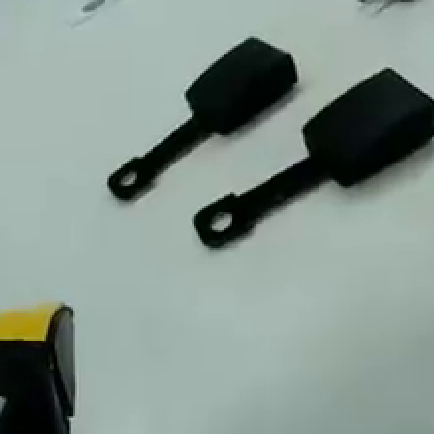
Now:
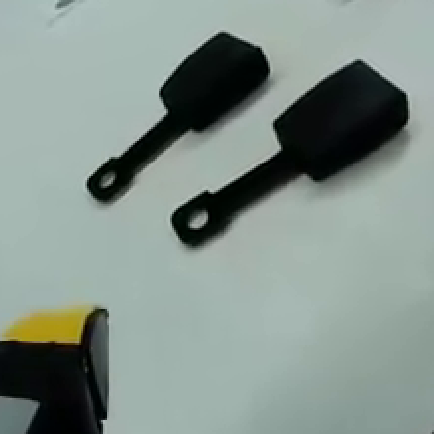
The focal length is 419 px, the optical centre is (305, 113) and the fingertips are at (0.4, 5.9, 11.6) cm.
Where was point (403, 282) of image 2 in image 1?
[426, 291]
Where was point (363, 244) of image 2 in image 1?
[388, 252]
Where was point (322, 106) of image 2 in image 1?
[351, 112]
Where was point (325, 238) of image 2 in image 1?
[351, 244]
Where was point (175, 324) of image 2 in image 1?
[190, 324]
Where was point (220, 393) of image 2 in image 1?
[232, 396]
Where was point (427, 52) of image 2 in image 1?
out of view
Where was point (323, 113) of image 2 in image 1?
[353, 120]
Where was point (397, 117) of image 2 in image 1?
[427, 126]
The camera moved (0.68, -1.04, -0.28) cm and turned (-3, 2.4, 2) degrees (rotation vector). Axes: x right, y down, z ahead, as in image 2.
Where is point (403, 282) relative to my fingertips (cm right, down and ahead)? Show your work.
In image 1: (426, 291)
Lens distortion: too large to triangulate
Depth ≈ 19.4 cm
Right of the camera ≈ 4.9 cm
Down from the camera ≈ 8.5 cm
Offset = (right, down, depth) - fingertips = (4.9, 8.5, 19.4) - (0.4, 5.9, 11.6) = (4.5, 2.6, 7.8) cm
Between the fingers? no
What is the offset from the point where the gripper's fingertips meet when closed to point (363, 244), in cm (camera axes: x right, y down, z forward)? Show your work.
In image 1: (388, 252)
Lens distortion: too large to triangulate
Depth ≈ 21.3 cm
Right of the camera ≈ 3.1 cm
Down from the camera ≈ 7.0 cm
Offset = (right, down, depth) - fingertips = (3.1, 7.0, 21.3) - (0.4, 5.9, 11.6) = (2.7, 1.1, 9.7) cm
Between the fingers? no
